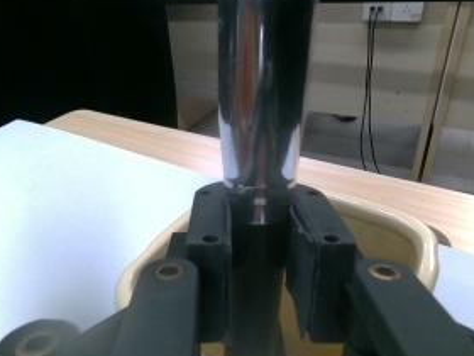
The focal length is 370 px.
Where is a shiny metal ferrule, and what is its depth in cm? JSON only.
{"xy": [263, 19], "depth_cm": 7.3}
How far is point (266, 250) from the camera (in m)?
0.092
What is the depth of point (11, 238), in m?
0.311
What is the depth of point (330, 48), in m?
1.288
